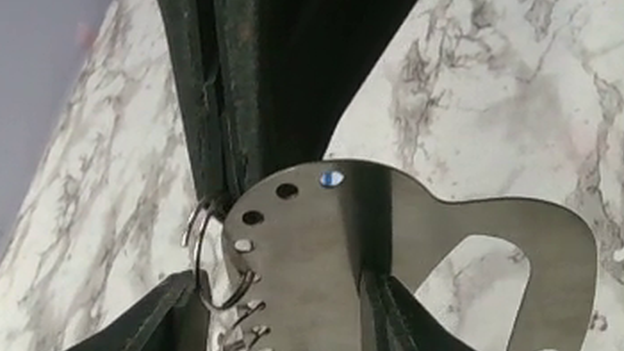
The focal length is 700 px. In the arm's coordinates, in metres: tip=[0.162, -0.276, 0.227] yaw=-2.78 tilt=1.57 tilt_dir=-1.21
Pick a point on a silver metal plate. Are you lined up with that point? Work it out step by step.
Silver metal plate: pixel (318, 223)
Spot straight below the gripper: (288, 296)
Error right in the image: about 0.015 m
Error up in the image: about 0.006 m
Image right, in the arm's axes = (cos(yaw), sin(yaw)) = (cos(-2.78), sin(-2.78)) = (-0.935, -0.354)
Image up, in the arm's axes = (-sin(yaw), cos(yaw)) = (0.354, -0.935)
Move = error right * image right + error up * image up = 0.015 * (-0.935, -0.354) + 0.006 * (0.354, -0.935) = (-0.012, -0.011) m
Target = tip + move = (0.162, -0.276) + (-0.012, -0.011) = (0.150, -0.287) m
Distance to move = sqrt((-0.012)^2 + (-0.011)^2) = 0.016 m
Lined up (within 0.02 m)? 0.016 < 0.02, so yes
